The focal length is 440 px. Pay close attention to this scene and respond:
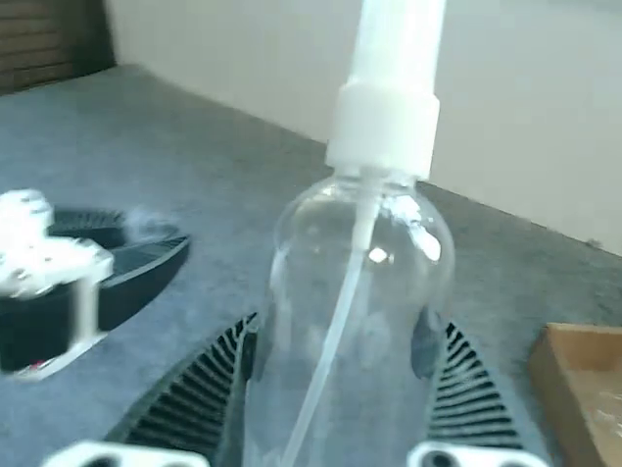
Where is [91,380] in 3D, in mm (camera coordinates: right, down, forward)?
(-137, 92, 282)

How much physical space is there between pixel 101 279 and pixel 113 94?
0.535m

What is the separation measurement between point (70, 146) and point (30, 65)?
10.25 inches

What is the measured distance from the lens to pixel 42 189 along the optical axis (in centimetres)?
43.4

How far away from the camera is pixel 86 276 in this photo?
0.529ft

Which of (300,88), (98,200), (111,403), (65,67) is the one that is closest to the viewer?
(111,403)

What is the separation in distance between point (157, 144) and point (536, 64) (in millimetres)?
406

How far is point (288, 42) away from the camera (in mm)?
531

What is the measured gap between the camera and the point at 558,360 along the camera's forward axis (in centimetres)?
27.5

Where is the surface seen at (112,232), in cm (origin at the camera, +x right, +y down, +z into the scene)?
(-9.1, -0.1, 20.5)

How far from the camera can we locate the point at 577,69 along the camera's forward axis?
37.4cm

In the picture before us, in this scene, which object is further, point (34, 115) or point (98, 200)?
point (34, 115)

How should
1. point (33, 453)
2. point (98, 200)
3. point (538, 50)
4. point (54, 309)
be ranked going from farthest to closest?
point (98, 200) → point (538, 50) → point (33, 453) → point (54, 309)

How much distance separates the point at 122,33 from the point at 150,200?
40.4 centimetres

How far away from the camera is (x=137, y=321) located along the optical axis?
1.051ft

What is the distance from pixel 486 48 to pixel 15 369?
0.427m

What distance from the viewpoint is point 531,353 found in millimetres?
310

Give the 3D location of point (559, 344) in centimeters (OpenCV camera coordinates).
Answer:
(16.6, 7.4, 29.1)

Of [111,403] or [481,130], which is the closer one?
[111,403]

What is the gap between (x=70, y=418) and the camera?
0.262 m

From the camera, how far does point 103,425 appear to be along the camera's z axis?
0.260 meters

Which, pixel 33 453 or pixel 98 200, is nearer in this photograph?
pixel 33 453

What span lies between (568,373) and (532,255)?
0.555ft
